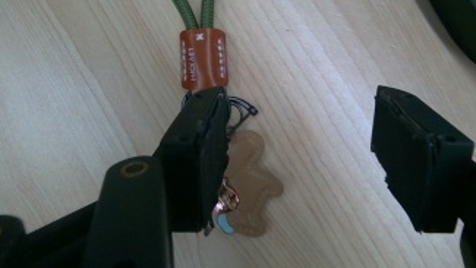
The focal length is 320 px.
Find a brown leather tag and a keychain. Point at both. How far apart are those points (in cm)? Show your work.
Brown leather tag: pixel (204, 40), depth: about 17.2 cm
Keychain: pixel (249, 186), depth: about 17.4 cm
Gap in the image plane: about 8.3 cm
Depth gap = 17.4 - 17.2 = 0.2 cm
Total distance = sqrt(gap in the image plane^2 + depth gap^2) = sqrt(8.3^2 + 0.2^2) = 8.3 cm
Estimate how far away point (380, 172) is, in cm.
18.0
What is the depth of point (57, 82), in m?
0.18
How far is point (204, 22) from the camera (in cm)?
17.6
